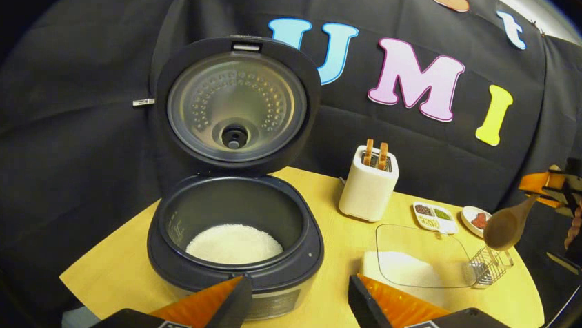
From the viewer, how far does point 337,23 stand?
63.8 centimetres

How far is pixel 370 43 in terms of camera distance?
0.644 metres

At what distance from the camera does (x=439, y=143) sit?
70.3 centimetres

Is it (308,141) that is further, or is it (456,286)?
(308,141)

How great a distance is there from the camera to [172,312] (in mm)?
75

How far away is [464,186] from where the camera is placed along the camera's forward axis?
722 mm

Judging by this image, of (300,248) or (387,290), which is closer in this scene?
(387,290)

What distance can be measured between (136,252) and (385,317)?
0.434 meters

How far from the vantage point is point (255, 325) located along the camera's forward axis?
9.43 inches

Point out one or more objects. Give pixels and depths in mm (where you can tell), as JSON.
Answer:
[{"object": "wooden spoon", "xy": [507, 223]}, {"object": "clear container", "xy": [421, 257]}, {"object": "rice cooker", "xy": [234, 251], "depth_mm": 326}, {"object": "wire chopstick holder", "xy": [490, 267]}, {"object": "round plate", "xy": [469, 216], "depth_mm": 582}, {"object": "small divided dish", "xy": [434, 216], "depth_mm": 579}]

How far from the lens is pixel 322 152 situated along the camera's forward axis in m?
0.806

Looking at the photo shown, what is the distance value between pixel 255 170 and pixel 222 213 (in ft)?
0.349

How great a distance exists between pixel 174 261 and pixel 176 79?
0.247 m

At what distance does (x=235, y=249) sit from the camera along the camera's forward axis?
1.086 ft

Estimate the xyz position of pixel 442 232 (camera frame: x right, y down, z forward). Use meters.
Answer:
(0.446, 0.221, 0.509)

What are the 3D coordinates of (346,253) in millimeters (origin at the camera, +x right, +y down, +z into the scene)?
(119, 216, 427)

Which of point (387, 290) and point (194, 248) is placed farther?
point (194, 248)

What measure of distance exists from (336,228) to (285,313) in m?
0.306
